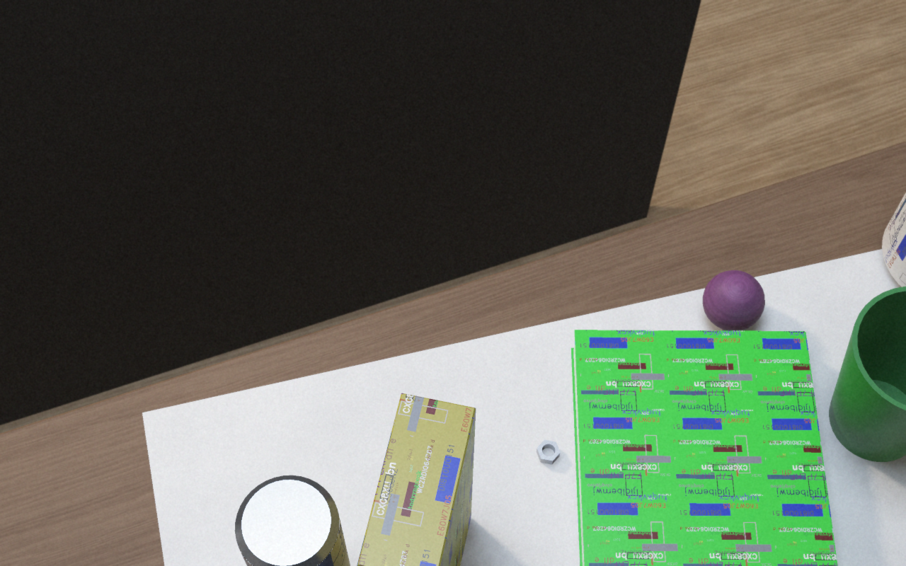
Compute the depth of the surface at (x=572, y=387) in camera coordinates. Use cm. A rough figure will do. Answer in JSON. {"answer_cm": 85}
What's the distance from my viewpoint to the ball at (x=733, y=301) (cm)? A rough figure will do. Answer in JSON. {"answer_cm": 84}
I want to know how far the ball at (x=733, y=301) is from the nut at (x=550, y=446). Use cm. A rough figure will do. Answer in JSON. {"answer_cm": 15}
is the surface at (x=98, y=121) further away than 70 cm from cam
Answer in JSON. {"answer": true}
